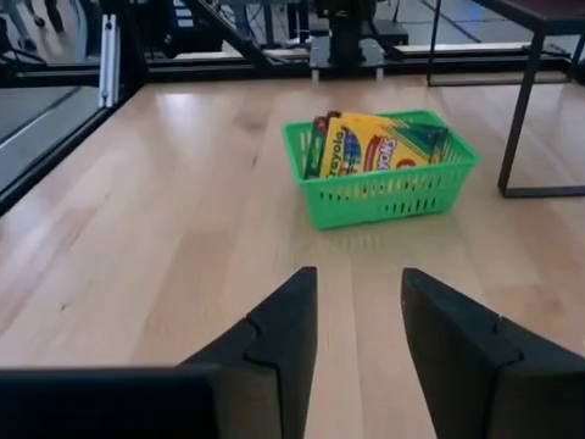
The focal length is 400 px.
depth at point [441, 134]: 34.2 cm
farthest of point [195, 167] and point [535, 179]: Point [195, 167]
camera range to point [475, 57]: 65.6 cm
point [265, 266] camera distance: 31.2 cm
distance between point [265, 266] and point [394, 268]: 10.0 cm
